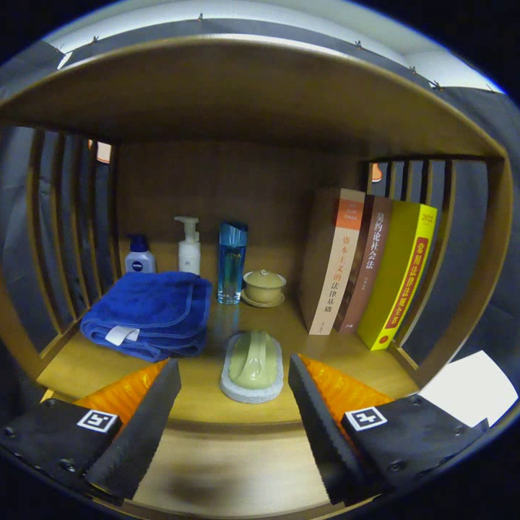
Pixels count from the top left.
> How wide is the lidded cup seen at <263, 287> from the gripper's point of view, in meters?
Around 0.080 m.
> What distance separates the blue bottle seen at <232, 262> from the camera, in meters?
Around 0.447 m.
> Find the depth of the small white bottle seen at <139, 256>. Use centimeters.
Around 45.5 cm.
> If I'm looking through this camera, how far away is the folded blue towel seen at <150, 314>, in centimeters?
Around 31.4 cm.
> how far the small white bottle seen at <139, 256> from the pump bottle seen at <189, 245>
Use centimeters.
Around 10.8 cm.
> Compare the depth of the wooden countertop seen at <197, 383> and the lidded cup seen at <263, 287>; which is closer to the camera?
The wooden countertop.
